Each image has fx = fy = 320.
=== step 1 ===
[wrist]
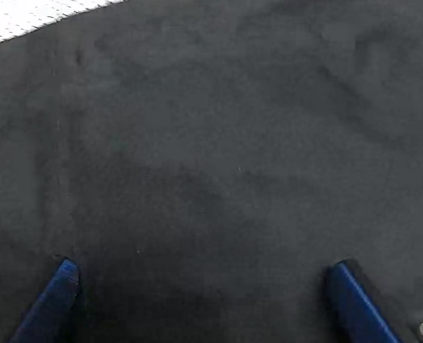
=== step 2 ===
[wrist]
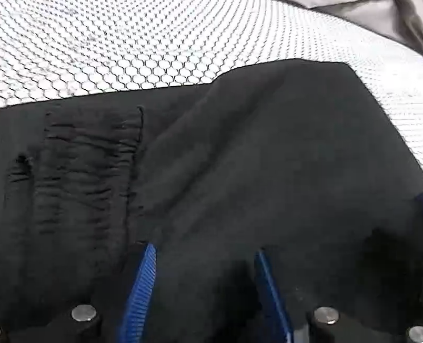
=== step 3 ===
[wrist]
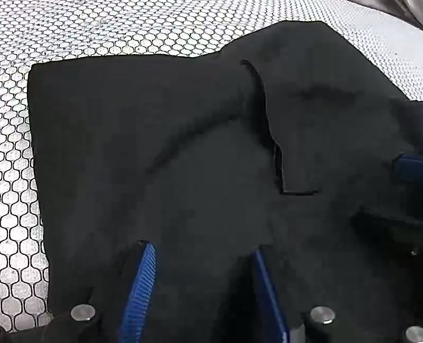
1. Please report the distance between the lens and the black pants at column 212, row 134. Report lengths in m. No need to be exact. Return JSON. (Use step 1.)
{"value_m": 0.14}
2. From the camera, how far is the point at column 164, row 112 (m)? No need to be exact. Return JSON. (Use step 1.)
{"value_m": 0.15}
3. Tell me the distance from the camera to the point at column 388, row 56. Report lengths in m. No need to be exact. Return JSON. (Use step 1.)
{"value_m": 0.17}
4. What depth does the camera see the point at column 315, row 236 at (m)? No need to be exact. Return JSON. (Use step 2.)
{"value_m": 0.16}
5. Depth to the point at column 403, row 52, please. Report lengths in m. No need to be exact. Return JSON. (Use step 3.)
{"value_m": 0.46}
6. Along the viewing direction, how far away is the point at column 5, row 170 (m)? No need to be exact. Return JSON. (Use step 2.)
{"value_m": 0.15}
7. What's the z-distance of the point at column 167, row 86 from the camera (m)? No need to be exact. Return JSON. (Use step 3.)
{"value_m": 0.20}
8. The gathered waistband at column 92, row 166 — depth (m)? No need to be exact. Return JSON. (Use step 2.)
{"value_m": 0.16}
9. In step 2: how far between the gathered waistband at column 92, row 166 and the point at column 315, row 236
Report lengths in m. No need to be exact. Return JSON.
{"value_m": 0.12}
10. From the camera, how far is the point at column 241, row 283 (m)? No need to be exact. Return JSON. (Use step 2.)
{"value_m": 0.14}
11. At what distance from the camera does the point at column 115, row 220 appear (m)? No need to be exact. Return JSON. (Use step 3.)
{"value_m": 0.15}
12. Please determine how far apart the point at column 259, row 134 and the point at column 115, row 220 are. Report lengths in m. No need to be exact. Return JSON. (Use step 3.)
{"value_m": 0.10}
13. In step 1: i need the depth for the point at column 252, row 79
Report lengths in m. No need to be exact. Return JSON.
{"value_m": 0.16}
